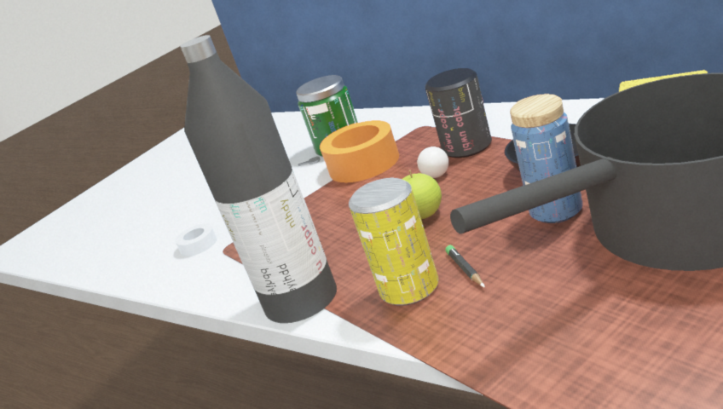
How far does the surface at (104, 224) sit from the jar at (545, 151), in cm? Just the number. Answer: 77.9
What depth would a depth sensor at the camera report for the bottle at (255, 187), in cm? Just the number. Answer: 71.0
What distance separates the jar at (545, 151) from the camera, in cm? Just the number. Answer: 75.5
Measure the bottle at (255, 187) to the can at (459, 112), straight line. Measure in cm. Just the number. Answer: 37.9
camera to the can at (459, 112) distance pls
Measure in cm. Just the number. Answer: 98.2
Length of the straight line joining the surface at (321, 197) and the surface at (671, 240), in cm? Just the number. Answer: 52.0
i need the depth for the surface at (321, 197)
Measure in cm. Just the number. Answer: 104.4
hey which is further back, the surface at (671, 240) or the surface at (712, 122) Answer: surface at (712, 122)
